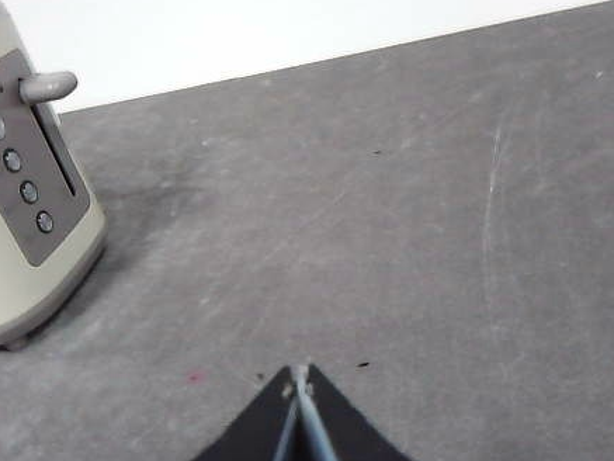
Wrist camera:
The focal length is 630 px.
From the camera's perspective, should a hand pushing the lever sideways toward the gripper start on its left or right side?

left

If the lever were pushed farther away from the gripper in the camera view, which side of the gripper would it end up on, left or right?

left

